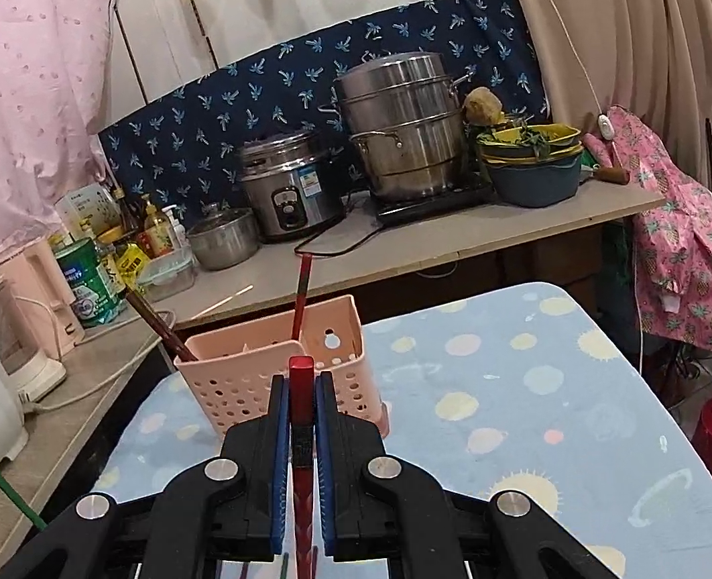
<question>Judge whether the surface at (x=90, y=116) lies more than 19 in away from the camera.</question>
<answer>Yes</answer>
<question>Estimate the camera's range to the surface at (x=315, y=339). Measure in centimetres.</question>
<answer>Somewhere near 43.3 cm.</answer>
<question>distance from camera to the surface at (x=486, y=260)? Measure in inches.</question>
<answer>The camera is 33.6 in from the surface at (x=486, y=260).</answer>
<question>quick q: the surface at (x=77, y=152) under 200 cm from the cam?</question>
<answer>Yes</answer>
